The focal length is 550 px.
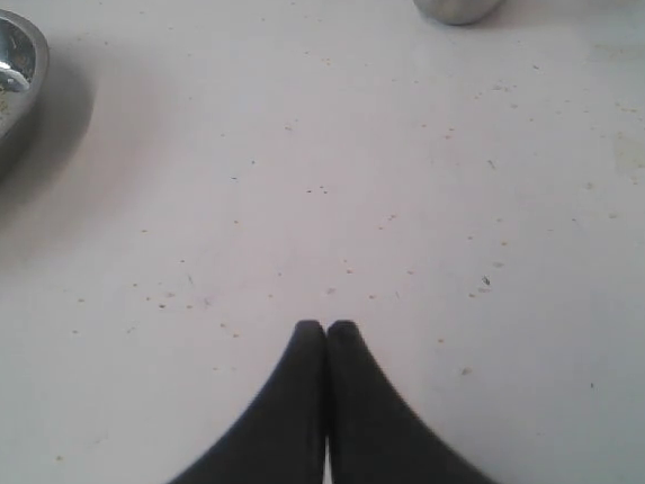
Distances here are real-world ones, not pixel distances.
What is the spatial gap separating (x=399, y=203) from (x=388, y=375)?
3.40 inches

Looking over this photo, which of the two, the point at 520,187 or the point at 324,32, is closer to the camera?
the point at 520,187

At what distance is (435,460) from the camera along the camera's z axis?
0.070 metres

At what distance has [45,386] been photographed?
0.214m

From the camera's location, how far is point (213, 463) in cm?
7.0

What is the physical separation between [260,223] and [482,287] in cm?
10.2

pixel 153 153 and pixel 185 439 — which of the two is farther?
pixel 153 153

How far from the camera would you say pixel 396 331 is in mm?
215

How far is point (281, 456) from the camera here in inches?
2.80

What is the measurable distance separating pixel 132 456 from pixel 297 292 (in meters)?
0.084

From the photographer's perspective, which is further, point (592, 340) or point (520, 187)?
point (520, 187)

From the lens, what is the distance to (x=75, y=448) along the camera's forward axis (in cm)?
19.8

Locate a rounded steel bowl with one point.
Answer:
(10, 104)

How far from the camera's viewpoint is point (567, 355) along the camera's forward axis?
20.3 centimetres

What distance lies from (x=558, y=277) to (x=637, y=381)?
0.046 metres

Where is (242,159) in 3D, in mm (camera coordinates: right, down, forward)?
(-42, -43, 288)

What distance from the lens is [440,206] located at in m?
0.254

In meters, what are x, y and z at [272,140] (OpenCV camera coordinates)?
(-0.027, -0.055, 0.296)
